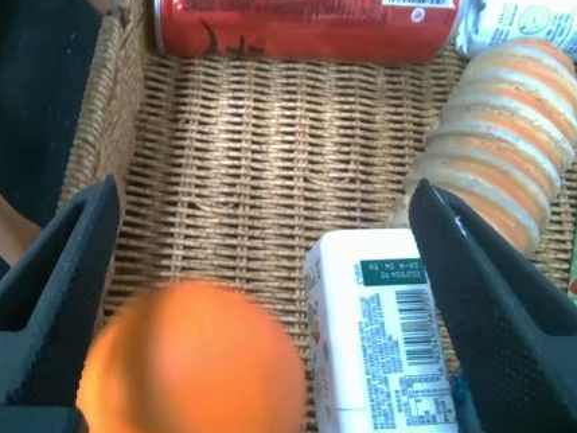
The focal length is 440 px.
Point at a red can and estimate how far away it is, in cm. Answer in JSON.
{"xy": [378, 16], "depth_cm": 20.6}
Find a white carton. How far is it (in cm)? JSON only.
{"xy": [385, 406], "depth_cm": 14.7}
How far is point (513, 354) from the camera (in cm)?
8.4
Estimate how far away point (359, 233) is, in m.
0.17
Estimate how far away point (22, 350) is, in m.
0.08
